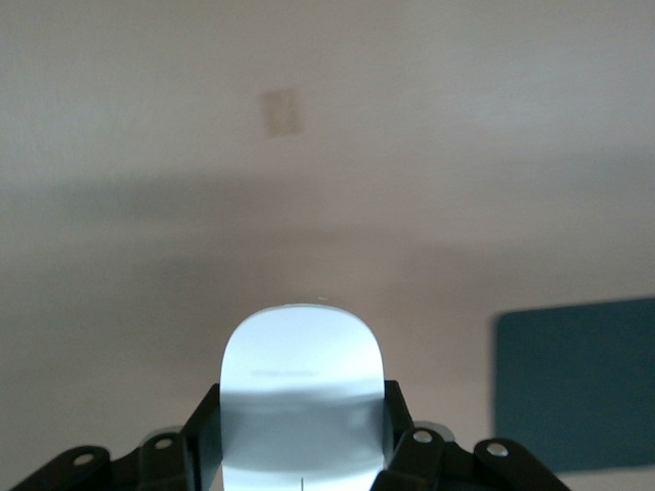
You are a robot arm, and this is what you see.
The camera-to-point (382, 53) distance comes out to 26.4 cm.
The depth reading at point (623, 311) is 31.2 cm.
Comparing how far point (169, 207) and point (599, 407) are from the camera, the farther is point (599, 407).
